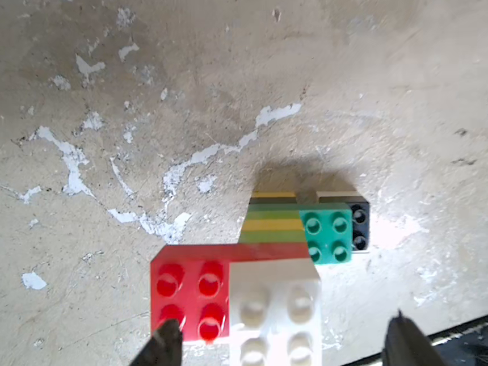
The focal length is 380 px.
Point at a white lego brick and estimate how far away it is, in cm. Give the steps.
Position in the image: (274, 289)
Endpoints: (229, 321), (320, 319)
Apparent size = sqrt((320 - 229)^2 + (321 - 319)^2) = 91 px
Real size ≈ 3.1 cm
Depth = focal length * real size / apparent size = 380 * 3.1 / 91 = 12.9 cm
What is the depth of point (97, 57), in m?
0.28
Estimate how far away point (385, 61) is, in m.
0.29
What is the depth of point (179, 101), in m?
0.28
